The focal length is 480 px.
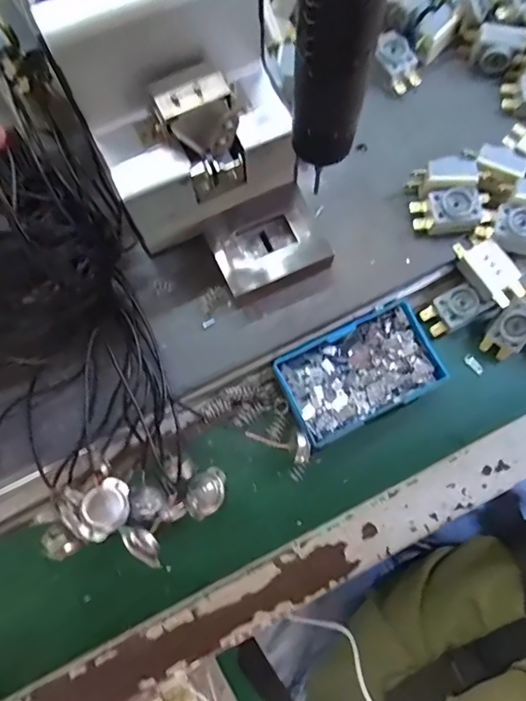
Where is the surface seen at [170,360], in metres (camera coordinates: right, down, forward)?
(-0.068, 0.008, 0.353)

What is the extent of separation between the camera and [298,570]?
343 millimetres

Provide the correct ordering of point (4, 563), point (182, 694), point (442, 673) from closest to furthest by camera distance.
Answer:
point (442, 673), point (4, 563), point (182, 694)

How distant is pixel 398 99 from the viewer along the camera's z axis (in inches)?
15.93

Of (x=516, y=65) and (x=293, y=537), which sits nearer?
(x=293, y=537)

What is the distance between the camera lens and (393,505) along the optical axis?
13.98 inches

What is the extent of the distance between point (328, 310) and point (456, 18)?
0.268 m

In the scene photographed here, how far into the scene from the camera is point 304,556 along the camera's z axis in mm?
346

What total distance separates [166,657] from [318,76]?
36.5 cm

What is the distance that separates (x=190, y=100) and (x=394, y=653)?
388 millimetres

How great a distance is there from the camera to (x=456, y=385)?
1.251 ft

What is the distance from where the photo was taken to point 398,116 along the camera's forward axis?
40.2 centimetres

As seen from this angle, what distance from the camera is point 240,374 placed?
366 millimetres

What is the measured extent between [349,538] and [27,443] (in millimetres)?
242

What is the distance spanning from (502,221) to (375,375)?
0.148 metres

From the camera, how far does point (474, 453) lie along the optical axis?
365 mm

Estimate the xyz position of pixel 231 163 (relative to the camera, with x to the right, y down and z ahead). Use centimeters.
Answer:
(-2.1, -12.2, 31.4)

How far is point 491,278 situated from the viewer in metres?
0.358

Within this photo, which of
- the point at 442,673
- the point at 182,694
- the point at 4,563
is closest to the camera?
the point at 442,673

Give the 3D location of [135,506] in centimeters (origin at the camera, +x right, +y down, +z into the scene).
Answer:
(-8.9, 10.9, 33.5)

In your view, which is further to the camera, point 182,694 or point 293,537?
point 182,694

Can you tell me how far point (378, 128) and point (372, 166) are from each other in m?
0.036

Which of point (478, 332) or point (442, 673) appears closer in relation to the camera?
point (442, 673)
